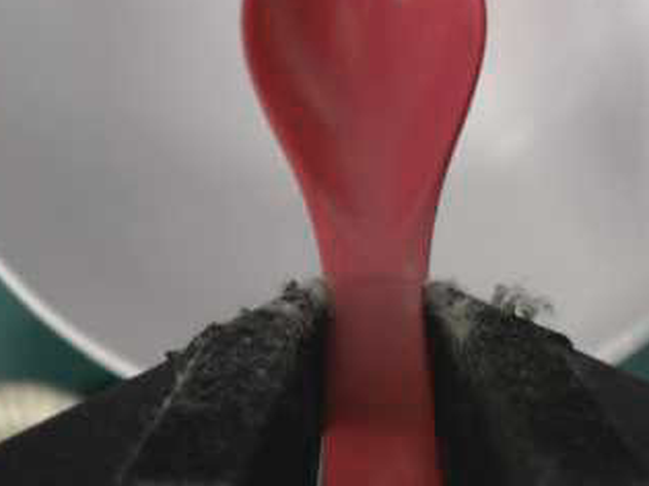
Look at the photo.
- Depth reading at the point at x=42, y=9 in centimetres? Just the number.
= 25.9
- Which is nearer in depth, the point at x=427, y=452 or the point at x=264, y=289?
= point at x=427, y=452
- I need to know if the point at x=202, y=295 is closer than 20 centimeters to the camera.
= No.
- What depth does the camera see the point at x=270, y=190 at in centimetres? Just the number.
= 28.2
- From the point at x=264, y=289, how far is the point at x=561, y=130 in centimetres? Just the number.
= 6.7
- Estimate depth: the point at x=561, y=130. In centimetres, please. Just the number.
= 26.8
